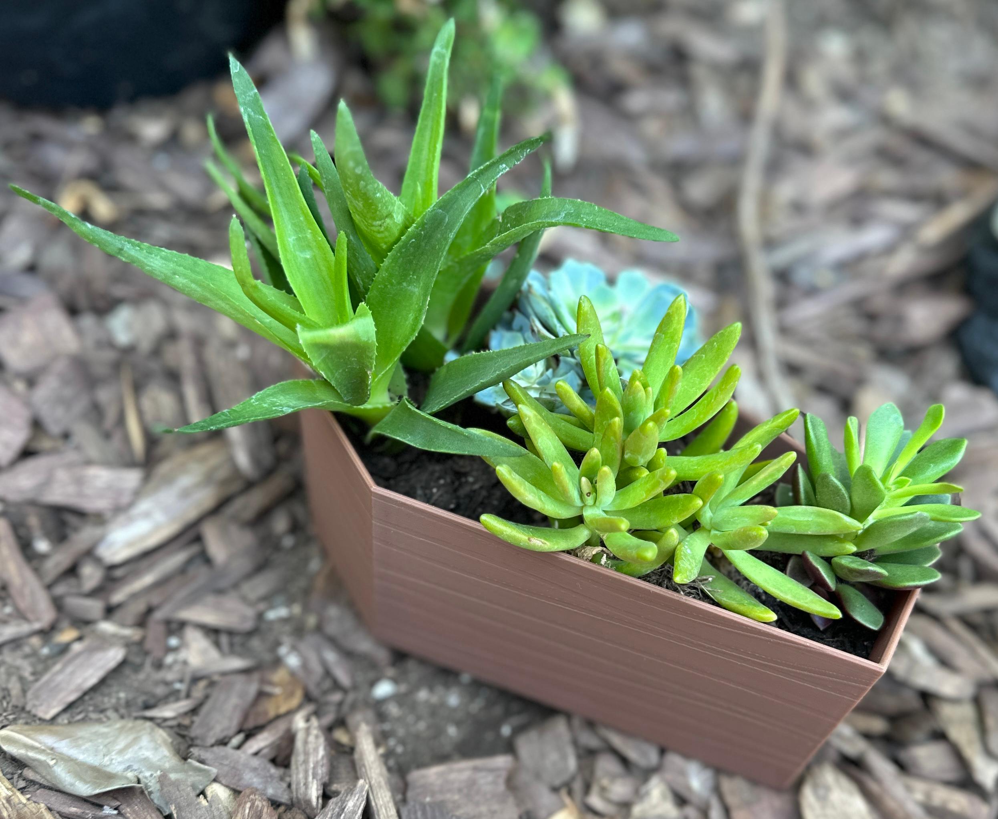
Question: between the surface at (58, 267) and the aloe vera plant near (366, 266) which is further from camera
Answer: The surface at (58, 267).

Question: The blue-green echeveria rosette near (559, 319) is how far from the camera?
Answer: 17.3 inches.

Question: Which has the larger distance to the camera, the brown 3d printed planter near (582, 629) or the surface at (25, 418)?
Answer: The surface at (25, 418).

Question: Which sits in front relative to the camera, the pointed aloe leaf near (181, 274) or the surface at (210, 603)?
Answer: The pointed aloe leaf near (181, 274).

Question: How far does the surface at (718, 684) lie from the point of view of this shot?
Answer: 17.1 inches.

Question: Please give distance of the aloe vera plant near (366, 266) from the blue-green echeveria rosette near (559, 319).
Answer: 2.8 inches.

